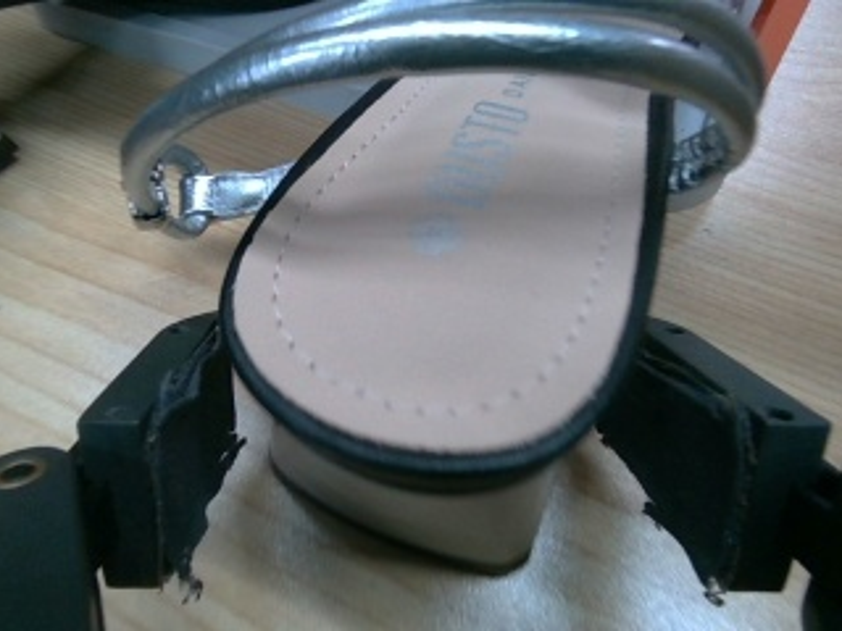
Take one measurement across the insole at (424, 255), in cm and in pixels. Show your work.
True span ≈ 4.7 cm
Edges: (256, 234), (632, 281)
Span in the image = √((632 - 256)² + (281 - 234)²) = 379 px
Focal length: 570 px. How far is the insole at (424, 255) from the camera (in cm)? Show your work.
Depth = focal length × true span / span in the image = 570 × 4.7 / 379 = 7.1 cm
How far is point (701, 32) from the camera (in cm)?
6.1
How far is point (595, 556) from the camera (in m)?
0.100
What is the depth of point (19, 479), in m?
0.061
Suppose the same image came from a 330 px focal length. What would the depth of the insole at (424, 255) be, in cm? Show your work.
Depth = focal length × true span / span in the image = 330 × 4.7 / 379 = 4.1 cm
